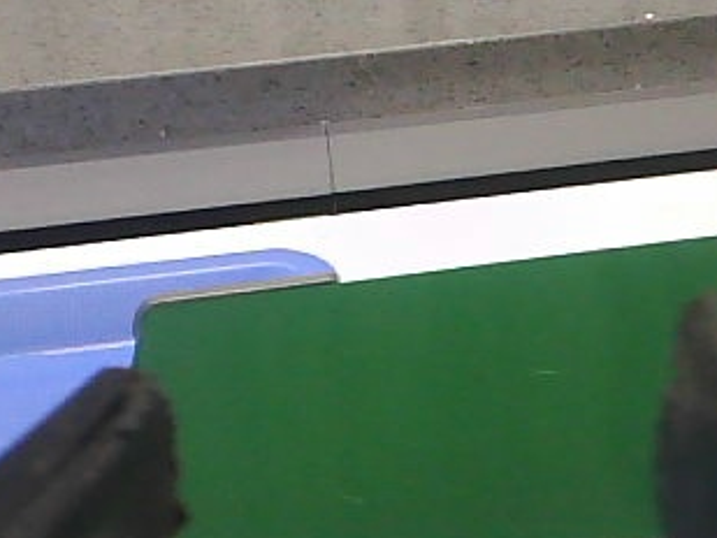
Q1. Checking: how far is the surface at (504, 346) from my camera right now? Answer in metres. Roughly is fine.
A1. Looks like 0.40 metres.

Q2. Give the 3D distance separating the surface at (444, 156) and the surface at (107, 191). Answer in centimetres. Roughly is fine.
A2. Somewhere around 17 centimetres.

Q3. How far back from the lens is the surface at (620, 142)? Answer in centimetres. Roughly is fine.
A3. Around 60 centimetres.

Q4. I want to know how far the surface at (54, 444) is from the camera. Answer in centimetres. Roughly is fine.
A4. Estimated at 10 centimetres.

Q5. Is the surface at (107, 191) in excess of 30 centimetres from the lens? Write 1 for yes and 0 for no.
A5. 1

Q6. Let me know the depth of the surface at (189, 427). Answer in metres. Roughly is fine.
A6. It's 0.38 metres away.

